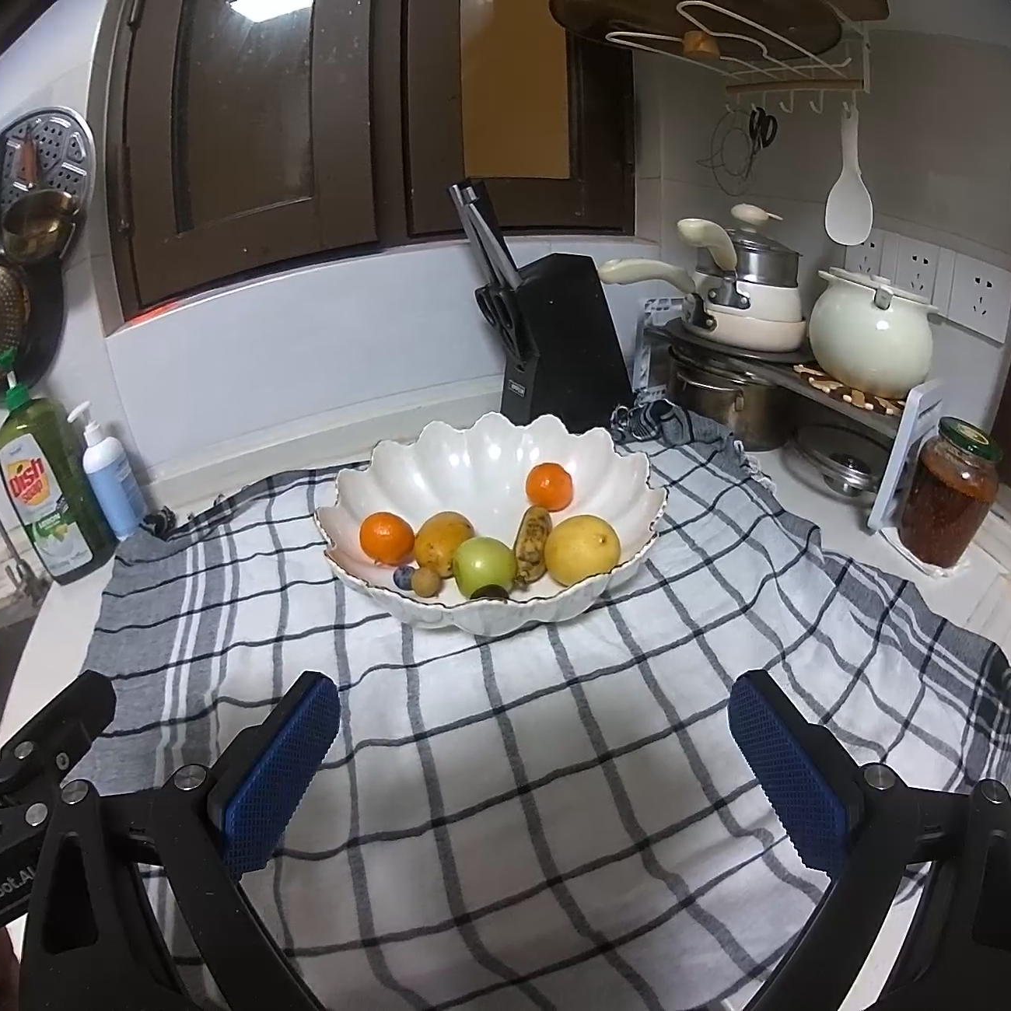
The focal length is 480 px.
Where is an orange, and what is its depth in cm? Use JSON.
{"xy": [386, 535], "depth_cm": 37.5}
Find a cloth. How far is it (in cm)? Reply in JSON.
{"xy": [536, 816], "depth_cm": 23.7}
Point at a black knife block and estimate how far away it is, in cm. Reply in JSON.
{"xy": [567, 370], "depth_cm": 54.6}
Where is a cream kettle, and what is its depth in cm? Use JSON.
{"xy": [869, 331], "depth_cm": 38.3}
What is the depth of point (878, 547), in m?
0.422
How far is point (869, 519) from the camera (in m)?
0.421
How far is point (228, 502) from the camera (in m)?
0.479
